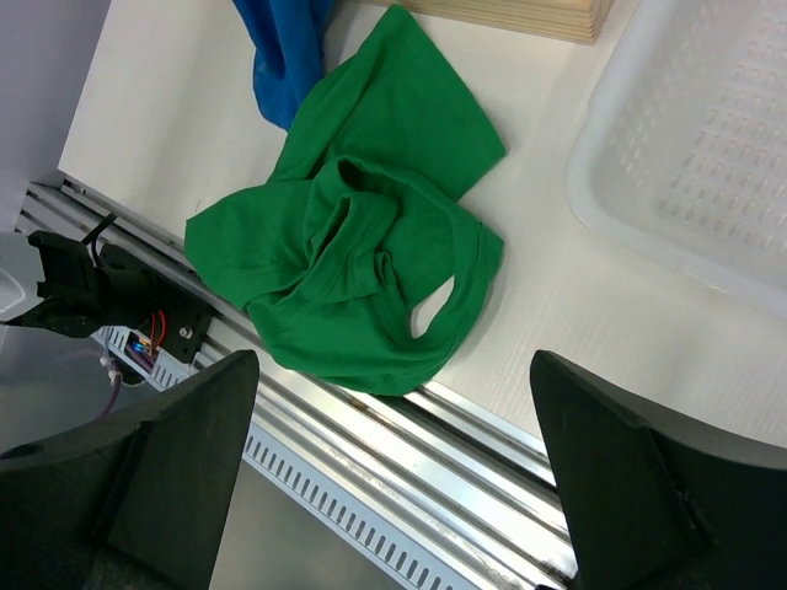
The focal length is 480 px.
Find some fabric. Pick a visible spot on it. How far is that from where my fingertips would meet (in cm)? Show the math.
Where the fingertips would meet: pixel (392, 363), depth ≈ 14.9 cm
Fabric: pixel (328, 251), depth ≈ 37.9 cm
Ahead = object depth − fingertip depth = 37.9 − 14.9 = 23.0 cm
Right of the fingertips ≈ -5.3 cm
Down from the fingertips ≈ -5.8 cm
Total distance = √(ahead² + right² + down²) = √(23.0² + (-5.3)² + (-5.8)²) = 24.3 cm
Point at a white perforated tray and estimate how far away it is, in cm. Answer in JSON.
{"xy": [676, 172], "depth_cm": 33.3}
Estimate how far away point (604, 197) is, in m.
0.273
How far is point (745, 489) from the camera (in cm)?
5.9
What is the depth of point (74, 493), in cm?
6.6
